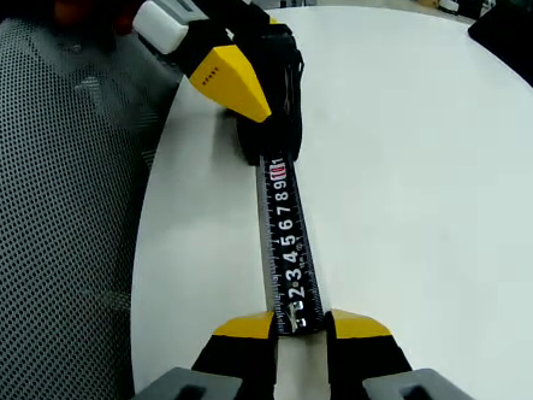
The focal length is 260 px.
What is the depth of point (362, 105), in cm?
22.5
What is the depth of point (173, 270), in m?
0.142
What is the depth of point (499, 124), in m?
0.216
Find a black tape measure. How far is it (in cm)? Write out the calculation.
Location: (283, 234)
Edge pixels: (263, 249), (307, 240)
Apparent span = √((307 − 263)² + (249 − 240)²) = 45 px
Physical span ≈ 2.4 cm
Depth = focal length × physical span / apparent span = 260 × 2.4 / 45 = 13.9 cm
